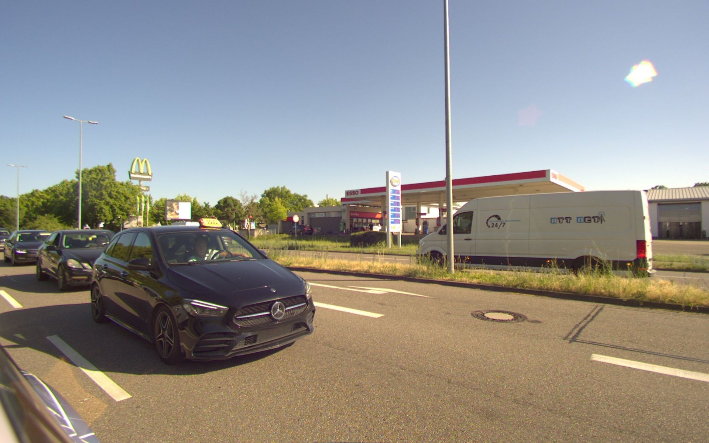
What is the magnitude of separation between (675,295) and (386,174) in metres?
25.4

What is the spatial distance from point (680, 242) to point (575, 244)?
2.08 meters

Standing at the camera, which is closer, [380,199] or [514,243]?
[514,243]

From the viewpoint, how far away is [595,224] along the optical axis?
9579 mm

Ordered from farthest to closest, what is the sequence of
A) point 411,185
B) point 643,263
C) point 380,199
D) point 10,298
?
point 380,199 → point 411,185 → point 643,263 → point 10,298

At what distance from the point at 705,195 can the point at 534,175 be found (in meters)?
27.6

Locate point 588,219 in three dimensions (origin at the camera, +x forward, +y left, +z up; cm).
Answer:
(968, -629, 3)

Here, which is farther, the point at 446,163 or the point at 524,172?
the point at 524,172

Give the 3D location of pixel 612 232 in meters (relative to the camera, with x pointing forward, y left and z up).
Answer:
(9.34, -6.67, -0.29)

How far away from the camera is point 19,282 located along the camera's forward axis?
34.7 ft

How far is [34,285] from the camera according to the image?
389 inches

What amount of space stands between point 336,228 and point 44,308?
49595 millimetres

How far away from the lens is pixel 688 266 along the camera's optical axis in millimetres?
8374

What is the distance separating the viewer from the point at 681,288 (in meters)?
6.71

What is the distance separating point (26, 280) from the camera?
36.1ft

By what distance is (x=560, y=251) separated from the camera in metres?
10.0

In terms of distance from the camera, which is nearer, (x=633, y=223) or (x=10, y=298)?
(x=10, y=298)

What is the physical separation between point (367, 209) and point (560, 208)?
48.4 m

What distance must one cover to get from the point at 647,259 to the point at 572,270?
7.39ft

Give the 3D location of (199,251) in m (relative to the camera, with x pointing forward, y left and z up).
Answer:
(5.93, 2.40, -0.49)

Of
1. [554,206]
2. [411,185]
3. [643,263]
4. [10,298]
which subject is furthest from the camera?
[411,185]

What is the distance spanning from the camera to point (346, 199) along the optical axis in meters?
45.8

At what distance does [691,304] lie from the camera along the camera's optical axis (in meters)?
6.20
